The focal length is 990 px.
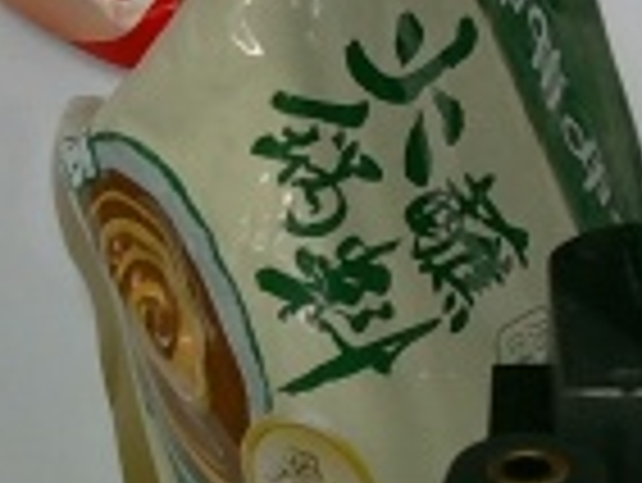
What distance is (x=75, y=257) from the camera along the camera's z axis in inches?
8.98

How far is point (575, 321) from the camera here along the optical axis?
0.283 feet

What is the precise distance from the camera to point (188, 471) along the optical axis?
0.211 metres

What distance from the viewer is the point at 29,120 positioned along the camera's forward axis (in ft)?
0.781

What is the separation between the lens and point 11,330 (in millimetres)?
224

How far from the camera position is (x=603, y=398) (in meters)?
0.076

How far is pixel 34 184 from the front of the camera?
9.19 inches

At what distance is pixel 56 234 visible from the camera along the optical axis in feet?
0.754

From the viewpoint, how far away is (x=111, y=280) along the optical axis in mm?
222
